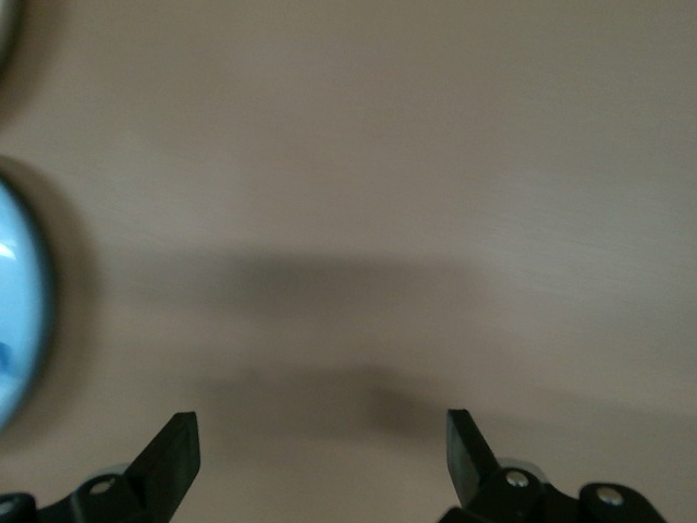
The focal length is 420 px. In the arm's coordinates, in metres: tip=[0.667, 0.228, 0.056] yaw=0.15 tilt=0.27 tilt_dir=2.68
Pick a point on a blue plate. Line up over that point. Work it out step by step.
Blue plate: pixel (25, 269)
Going straight down, the gripper lands at: (354, 380)
Error right in the image ≈ -0.195 m
Error up in the image ≈ 0.062 m
Image right, in the arm's axes = (cos(yaw), sin(yaw)) = (cos(0.15), sin(0.15)) = (0.989, 0.149)
Image up, in the arm's axes = (-sin(yaw), cos(yaw)) = (-0.149, 0.989)
Move = error right · image right + error up · image up = -0.195 · (0.989, 0.149) + 0.062 · (-0.149, 0.989) = (-0.202, 0.032) m
Target = tip + move = (0.667, 0.228) + (-0.202, 0.032) = (0.465, 0.260) m
Distance to move = √((-0.202)² + 0.032²) = 0.205 m
Lined up before moving (within 0.02 m)? 0.205 ≥ 0.02, so no
